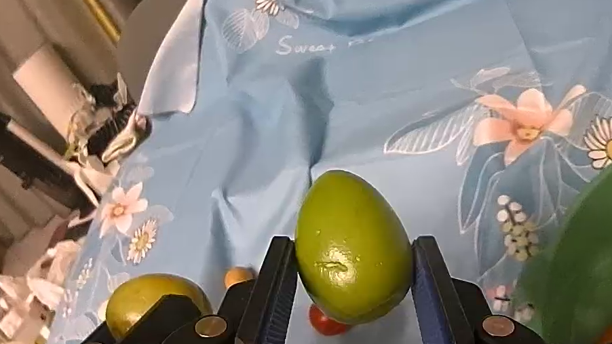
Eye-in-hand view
Question: If the yellow-green fruit at (x=136, y=295) slid into the green fruit at (x=355, y=258), which way would the green fruit at (x=355, y=258) get knocked from the camera's view, left or right?
Answer: right

Question: Suppose the camera were aimed squarely at the green fruit at (x=355, y=258). Which way, right or left, should it pan to center the yellow-green fruit at (x=136, y=295)?
Answer: left

